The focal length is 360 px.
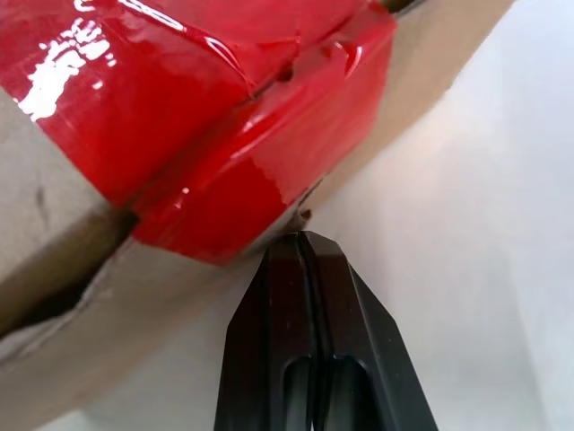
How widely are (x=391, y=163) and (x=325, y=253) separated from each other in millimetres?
49

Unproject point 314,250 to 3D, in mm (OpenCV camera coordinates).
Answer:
(6, 7, 70)

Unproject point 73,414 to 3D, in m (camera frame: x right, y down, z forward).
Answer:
(-0.046, 0.045, 0.078)

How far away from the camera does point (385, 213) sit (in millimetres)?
102

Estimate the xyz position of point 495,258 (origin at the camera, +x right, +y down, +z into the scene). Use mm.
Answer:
(58, 12, 96)

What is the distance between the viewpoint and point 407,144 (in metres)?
0.108

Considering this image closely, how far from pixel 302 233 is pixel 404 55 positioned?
1.61 inches

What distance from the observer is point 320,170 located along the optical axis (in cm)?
7.3

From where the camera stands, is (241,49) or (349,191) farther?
(349,191)

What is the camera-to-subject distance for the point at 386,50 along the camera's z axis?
6.1cm

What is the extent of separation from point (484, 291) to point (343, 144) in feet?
0.192

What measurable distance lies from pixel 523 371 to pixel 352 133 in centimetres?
7.3

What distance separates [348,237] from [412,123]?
39 mm

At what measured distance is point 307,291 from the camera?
6.4cm

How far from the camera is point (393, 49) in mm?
62

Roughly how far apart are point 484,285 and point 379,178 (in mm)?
40

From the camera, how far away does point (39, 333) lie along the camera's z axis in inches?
2.36

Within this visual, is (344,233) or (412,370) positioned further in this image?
(344,233)

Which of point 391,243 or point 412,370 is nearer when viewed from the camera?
point 412,370

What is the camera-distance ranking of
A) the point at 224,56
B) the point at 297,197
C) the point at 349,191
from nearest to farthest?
the point at 224,56 → the point at 297,197 → the point at 349,191

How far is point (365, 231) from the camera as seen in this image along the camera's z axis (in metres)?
0.100

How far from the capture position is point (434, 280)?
0.095 meters

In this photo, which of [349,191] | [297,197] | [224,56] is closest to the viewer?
[224,56]
